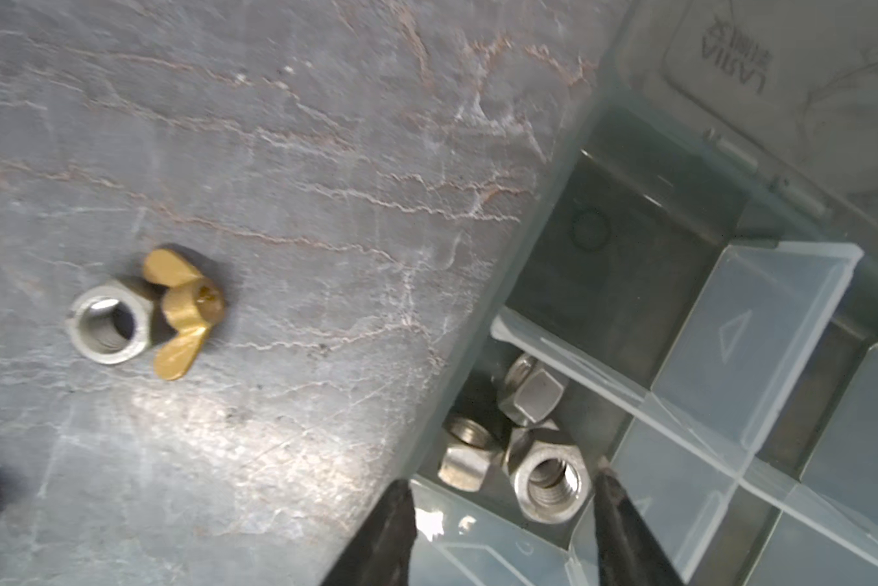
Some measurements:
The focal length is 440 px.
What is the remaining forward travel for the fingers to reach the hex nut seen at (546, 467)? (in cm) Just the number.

4.3

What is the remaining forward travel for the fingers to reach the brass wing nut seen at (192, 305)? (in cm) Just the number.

5.5

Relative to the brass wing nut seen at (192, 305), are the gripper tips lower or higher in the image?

Lower.

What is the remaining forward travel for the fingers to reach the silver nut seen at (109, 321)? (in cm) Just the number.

5.9

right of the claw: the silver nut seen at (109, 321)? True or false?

False.

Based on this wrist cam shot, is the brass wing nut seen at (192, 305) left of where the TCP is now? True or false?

True.

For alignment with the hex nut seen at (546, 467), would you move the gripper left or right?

right

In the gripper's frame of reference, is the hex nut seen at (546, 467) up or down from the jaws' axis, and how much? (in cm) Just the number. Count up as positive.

-3.8

